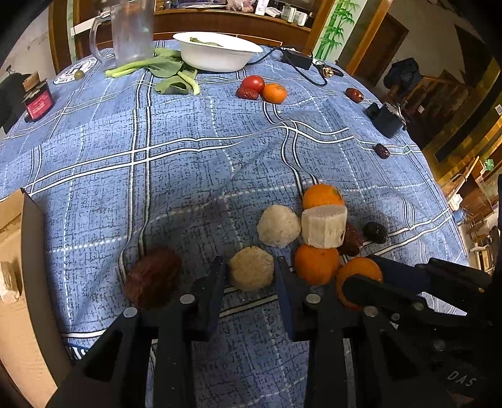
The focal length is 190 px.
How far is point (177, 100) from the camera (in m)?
0.18
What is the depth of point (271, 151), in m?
0.18
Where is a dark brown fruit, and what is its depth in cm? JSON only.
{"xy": [154, 277], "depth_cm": 9.5}
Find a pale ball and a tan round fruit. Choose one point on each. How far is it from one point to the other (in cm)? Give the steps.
Pale ball: pixel (279, 224), depth ≈ 12.8 cm
Tan round fruit: pixel (251, 276), depth ≈ 10.9 cm
Offset in the image plane ≈ 3.5 cm
Depth offset = 12.8 - 10.9 = 1.9 cm
Distance = √(offset in the image plane² + depth offset²) = √(3.5² + 1.9²) = 4.0 cm
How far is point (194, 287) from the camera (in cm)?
8.9
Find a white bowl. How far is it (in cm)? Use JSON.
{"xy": [216, 56], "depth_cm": 20.9}
